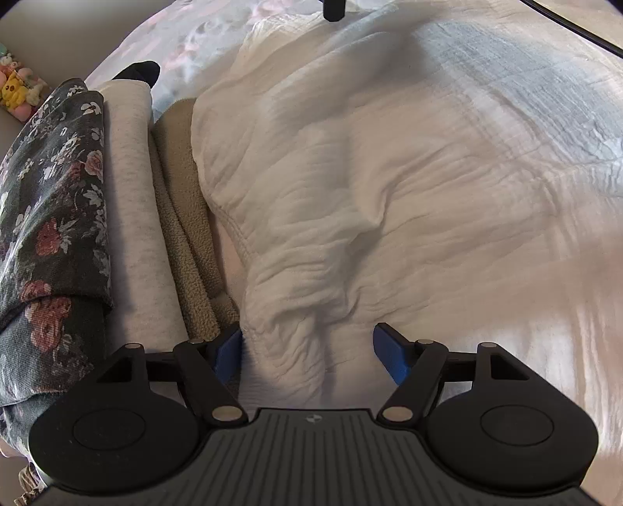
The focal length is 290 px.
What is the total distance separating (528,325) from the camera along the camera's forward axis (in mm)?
121

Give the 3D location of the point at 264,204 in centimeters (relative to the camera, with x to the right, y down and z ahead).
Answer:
(-2.3, -2.6, 13.5)

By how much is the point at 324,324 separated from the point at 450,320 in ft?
0.218

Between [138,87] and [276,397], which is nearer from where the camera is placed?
[276,397]

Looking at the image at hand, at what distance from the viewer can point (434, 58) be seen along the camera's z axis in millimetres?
186

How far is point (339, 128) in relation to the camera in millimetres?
175

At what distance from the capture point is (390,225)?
160 millimetres

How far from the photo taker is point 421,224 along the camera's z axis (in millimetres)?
155

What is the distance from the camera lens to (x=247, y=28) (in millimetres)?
283

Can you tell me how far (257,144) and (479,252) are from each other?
13.5cm

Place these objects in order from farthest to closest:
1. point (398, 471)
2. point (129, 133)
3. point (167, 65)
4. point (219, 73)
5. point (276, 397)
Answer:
1. point (167, 65)
2. point (219, 73)
3. point (129, 133)
4. point (276, 397)
5. point (398, 471)

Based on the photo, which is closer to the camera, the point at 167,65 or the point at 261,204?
the point at 261,204

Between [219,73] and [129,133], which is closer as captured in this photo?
[129,133]

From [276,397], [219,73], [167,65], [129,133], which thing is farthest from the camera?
[167,65]

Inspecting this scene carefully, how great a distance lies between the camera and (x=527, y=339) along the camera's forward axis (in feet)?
0.392

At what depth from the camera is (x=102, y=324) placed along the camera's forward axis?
0.099 meters

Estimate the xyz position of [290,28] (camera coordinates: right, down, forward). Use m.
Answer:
(-0.019, -0.206, 0.199)

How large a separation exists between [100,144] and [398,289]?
19.8 cm

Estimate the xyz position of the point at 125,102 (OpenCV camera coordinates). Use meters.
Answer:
(-0.145, -0.122, 0.167)

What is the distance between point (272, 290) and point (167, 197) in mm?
107

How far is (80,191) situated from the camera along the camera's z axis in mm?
108

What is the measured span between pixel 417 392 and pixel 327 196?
3.96 inches

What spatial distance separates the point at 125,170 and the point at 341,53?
17.0cm
